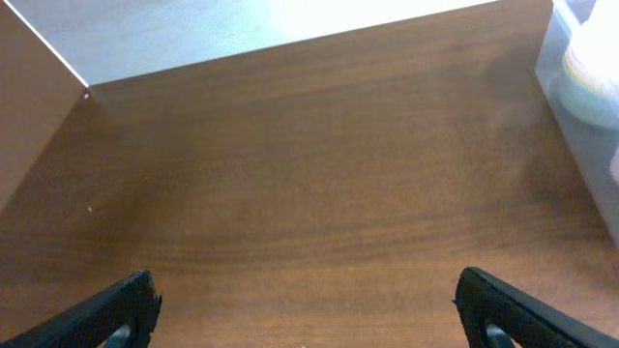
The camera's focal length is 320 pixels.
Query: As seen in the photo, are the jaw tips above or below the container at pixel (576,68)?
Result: The jaw tips appear below the container at pixel (576,68) in the photo.
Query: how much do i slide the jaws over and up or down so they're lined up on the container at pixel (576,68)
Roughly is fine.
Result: 26 centimetres to the right and 3 centimetres up in the tool frame.
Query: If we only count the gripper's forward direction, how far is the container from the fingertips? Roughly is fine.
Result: That'd be 25 centimetres.
